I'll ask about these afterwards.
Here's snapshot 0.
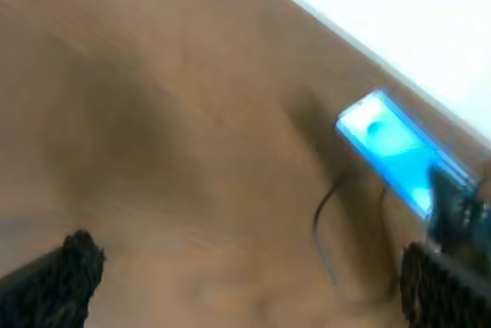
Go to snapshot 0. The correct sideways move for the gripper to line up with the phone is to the right.
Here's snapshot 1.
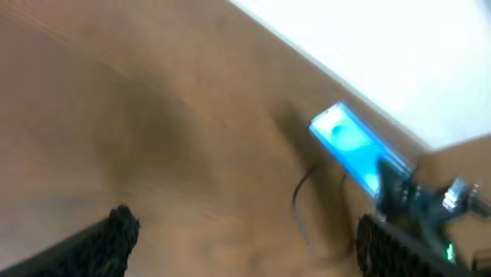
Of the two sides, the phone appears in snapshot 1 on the right.
